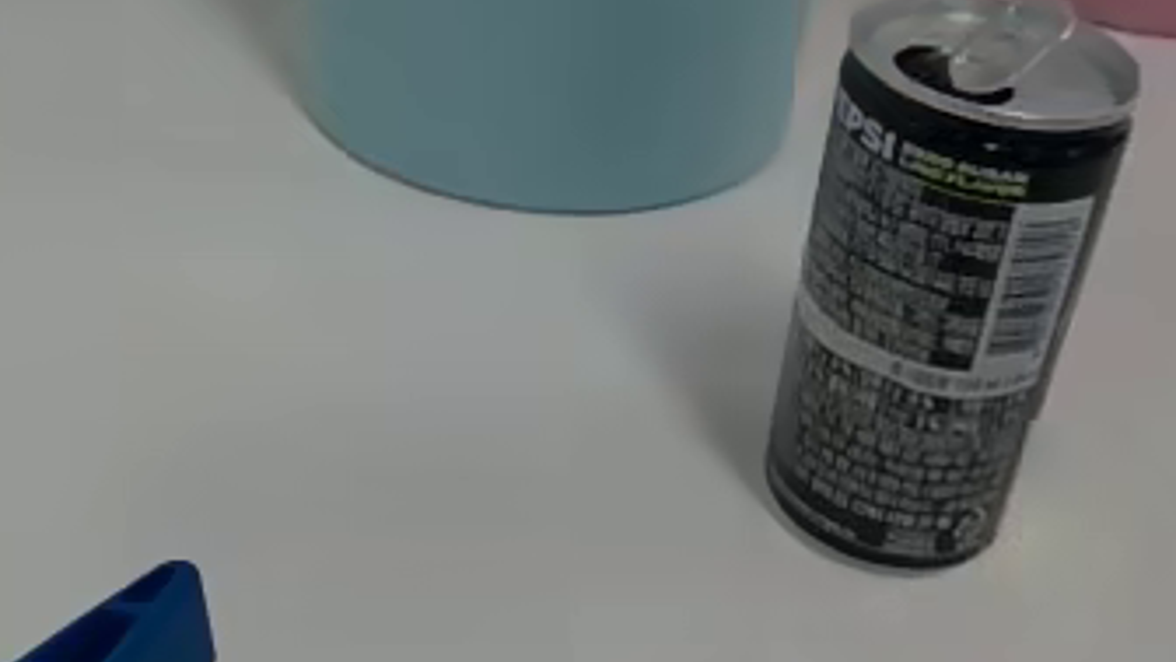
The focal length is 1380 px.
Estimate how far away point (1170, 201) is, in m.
0.427
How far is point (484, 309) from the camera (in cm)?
33.4
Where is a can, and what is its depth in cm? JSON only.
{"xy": [960, 208], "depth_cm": 23.1}
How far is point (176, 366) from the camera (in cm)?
30.1
